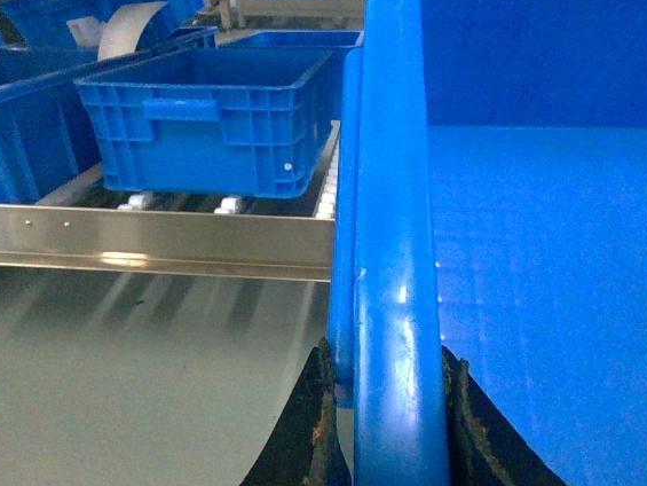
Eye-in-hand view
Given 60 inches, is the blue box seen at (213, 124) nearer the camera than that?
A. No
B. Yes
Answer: B
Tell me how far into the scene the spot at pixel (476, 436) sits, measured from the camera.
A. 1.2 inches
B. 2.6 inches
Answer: B
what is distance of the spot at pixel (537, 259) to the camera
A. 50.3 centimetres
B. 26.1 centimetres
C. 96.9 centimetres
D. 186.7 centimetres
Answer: B
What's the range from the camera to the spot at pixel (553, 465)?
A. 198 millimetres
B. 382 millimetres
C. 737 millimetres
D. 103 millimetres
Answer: A
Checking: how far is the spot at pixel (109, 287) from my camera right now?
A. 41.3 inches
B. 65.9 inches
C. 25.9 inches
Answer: A
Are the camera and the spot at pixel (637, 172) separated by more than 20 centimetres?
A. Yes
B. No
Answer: A
